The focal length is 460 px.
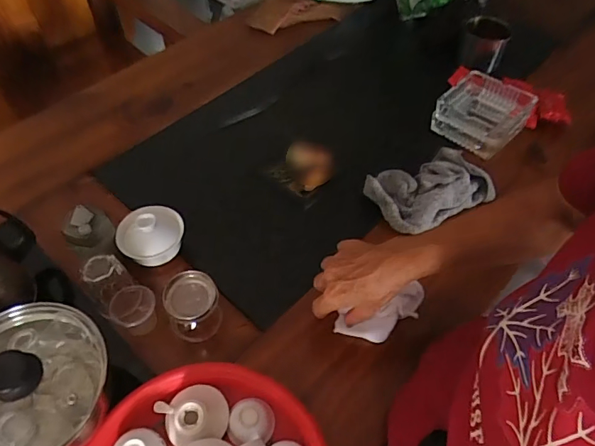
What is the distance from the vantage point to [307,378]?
0.540 meters

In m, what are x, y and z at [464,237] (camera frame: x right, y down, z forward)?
(0.158, 0.014, 0.431)

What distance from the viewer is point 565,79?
87.1cm

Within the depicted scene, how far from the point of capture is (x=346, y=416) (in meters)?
0.520

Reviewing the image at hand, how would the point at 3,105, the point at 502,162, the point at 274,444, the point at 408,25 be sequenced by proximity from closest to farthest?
the point at 274,444 < the point at 502,162 < the point at 408,25 < the point at 3,105

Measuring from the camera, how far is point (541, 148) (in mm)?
790

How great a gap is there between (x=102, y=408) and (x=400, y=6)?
0.968 meters

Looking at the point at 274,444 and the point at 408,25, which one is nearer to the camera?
the point at 274,444

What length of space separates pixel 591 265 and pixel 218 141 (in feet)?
2.129

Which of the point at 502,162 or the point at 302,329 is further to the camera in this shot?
the point at 502,162

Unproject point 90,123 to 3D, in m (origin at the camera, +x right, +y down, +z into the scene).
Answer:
(-0.362, -0.173, 0.796)

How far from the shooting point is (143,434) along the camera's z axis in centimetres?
46.8

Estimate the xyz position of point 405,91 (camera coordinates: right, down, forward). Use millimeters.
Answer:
(250, -304, 1053)

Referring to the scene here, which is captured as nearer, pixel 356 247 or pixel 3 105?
pixel 356 247

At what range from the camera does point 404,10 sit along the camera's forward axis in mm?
1019

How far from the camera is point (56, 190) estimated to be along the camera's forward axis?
0.676 metres

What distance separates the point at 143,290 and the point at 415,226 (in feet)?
1.222

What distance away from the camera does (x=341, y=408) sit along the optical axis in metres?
0.524

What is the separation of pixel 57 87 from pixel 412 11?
3.477ft

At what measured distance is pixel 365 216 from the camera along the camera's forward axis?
0.695 metres

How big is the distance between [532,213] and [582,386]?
0.696 feet

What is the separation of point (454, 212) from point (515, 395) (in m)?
0.424

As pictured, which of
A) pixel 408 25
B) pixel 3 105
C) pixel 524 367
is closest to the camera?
pixel 524 367
